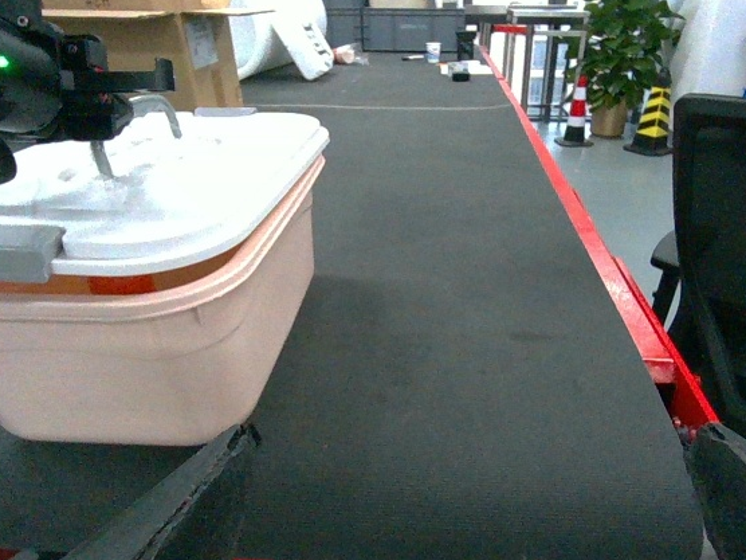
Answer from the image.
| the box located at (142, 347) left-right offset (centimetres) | left: 17.4 |
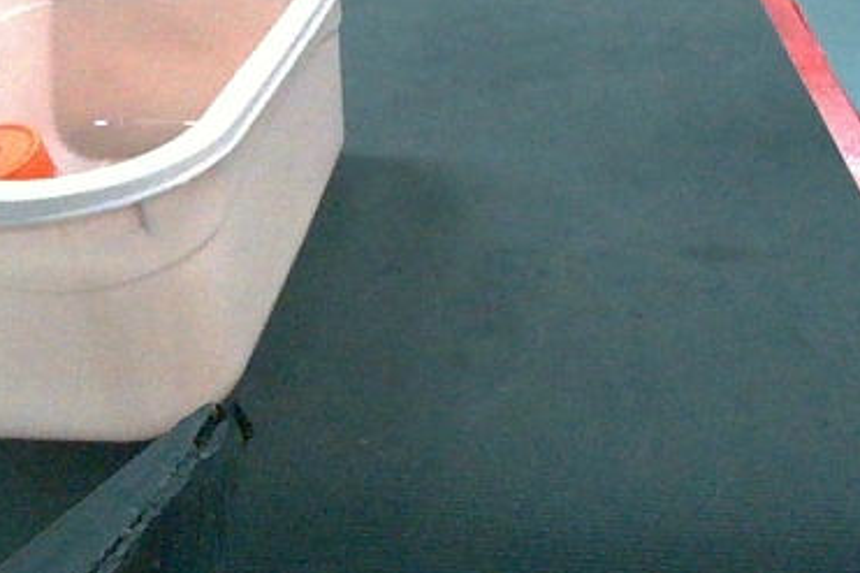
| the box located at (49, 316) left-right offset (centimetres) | left: 18.2 |
